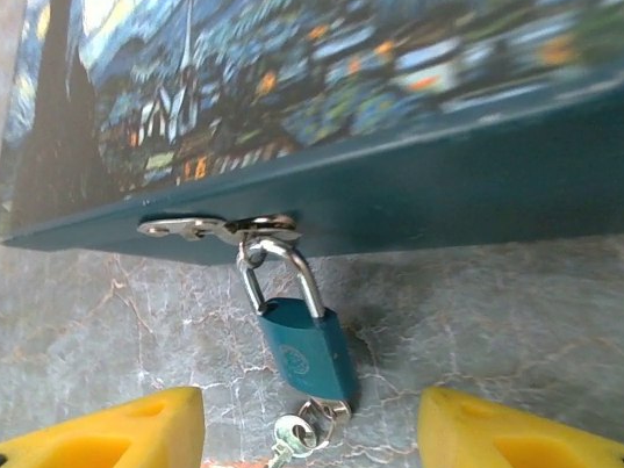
Input: What's the z-distance of the teal padlock @ (306, 352) from the camera, in cm? Just the number.
Output: 11.7
Input: Can you tell if pixel (14, 102) is closer to the camera than pixel (224, 38)? True or false?
Output: false
Input: Estimate the camera's range to pixel (195, 433). (Unit: cm) Just the number.
Output: 8.9
Input: Tell me how far into the scene pixel (122, 263) sits, measured from the camera. (Unit: cm) Just the number.
Output: 22.9
